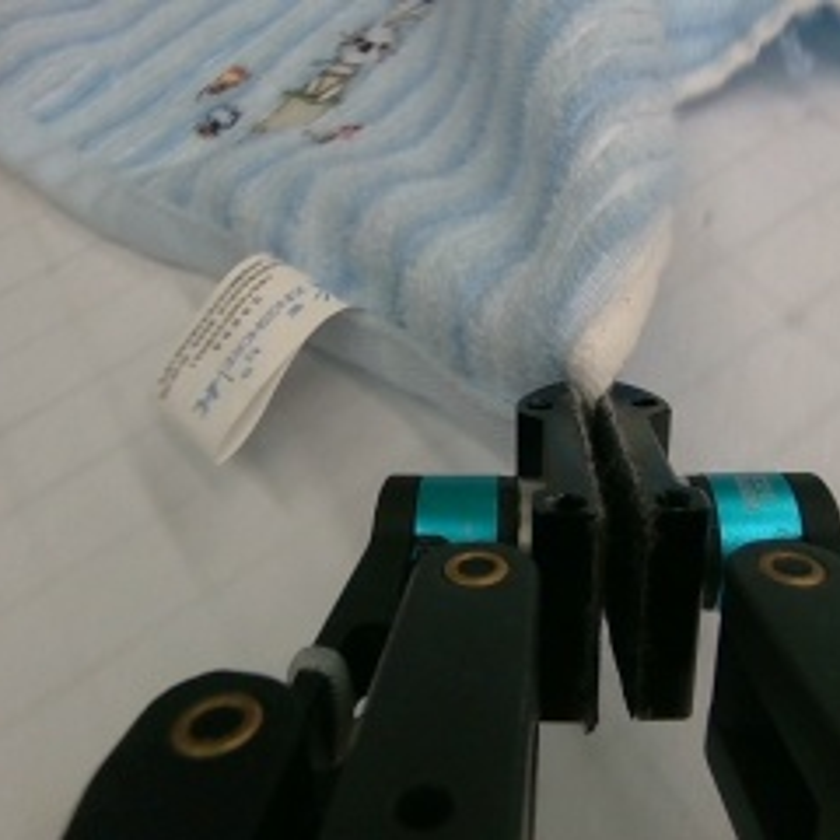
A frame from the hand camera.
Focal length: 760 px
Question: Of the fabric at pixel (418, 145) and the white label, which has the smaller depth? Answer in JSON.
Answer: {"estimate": "white label"}

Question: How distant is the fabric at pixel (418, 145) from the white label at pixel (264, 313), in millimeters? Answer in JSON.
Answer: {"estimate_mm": 73}

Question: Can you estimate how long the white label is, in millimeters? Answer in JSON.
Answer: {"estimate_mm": 35}

